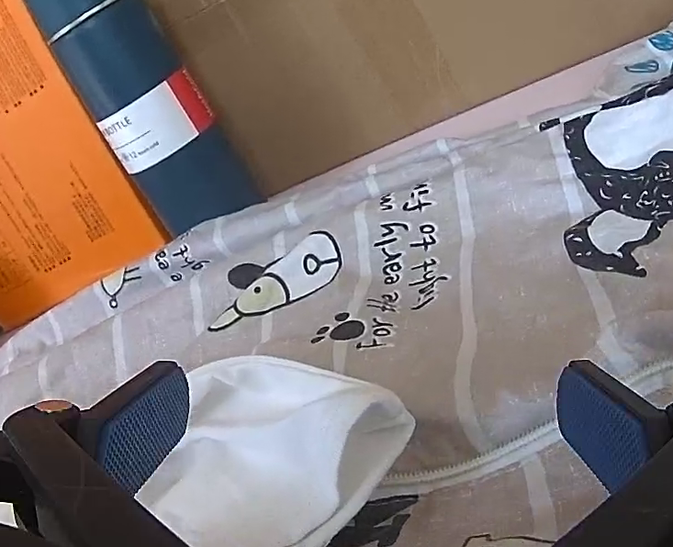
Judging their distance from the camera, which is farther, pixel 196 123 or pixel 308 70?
pixel 308 70

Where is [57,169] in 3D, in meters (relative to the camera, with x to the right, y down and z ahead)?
(-0.208, -0.074, 0.477)

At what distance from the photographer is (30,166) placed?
0.48 metres

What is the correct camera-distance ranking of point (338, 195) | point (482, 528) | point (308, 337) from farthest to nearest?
point (338, 195)
point (308, 337)
point (482, 528)

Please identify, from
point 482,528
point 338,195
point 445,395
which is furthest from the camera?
point 338,195

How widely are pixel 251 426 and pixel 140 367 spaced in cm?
15.9

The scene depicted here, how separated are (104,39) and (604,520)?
370 mm

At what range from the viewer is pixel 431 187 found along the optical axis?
0.30 metres

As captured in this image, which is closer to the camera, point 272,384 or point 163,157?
point 272,384

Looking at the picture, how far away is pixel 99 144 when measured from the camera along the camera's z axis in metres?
0.46

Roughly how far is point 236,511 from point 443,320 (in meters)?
0.11

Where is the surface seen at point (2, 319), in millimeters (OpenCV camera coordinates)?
(-290, 45, 547)

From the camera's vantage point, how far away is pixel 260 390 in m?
0.18

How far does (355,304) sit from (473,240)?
54mm

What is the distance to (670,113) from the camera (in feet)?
0.84

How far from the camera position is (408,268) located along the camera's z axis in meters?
0.28

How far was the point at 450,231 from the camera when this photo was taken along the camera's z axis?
286mm

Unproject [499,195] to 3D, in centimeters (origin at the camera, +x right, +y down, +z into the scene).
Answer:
(6.8, -3.2, 28.2)

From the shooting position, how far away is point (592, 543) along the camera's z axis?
0.207 feet

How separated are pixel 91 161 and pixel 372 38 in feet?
0.72

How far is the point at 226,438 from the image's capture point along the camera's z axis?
0.601ft

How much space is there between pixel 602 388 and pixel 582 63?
35.8 centimetres
